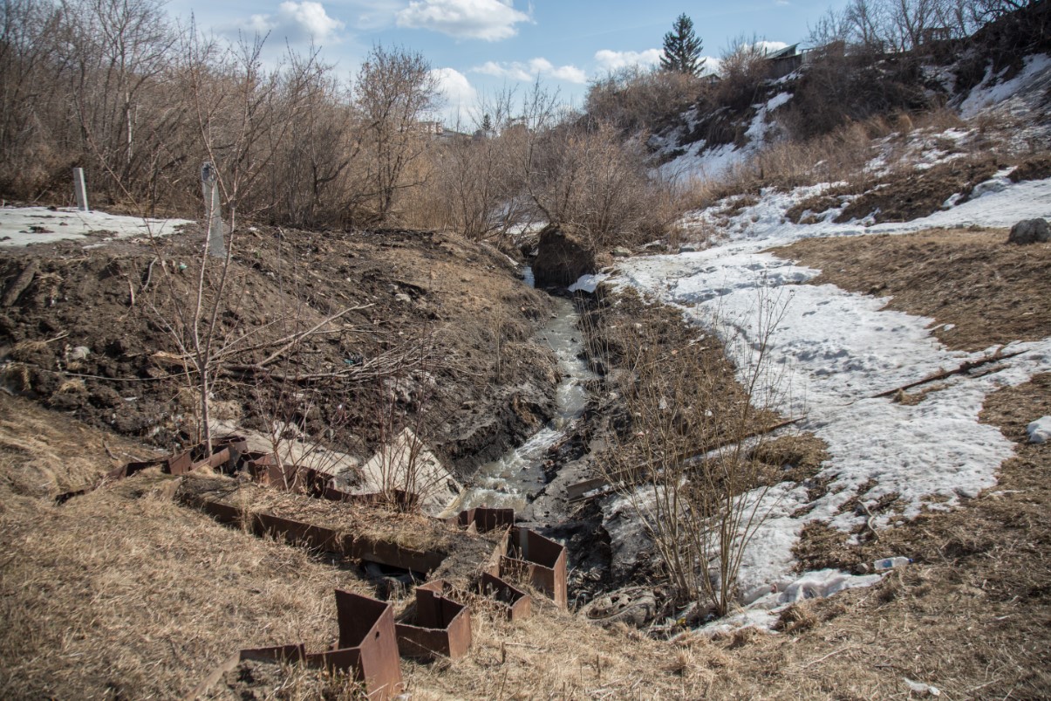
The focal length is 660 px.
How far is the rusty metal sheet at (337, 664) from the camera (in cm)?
209.6
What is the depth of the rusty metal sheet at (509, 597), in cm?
302.9
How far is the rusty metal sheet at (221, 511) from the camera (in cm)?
342.8
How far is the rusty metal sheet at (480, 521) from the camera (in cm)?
391.2
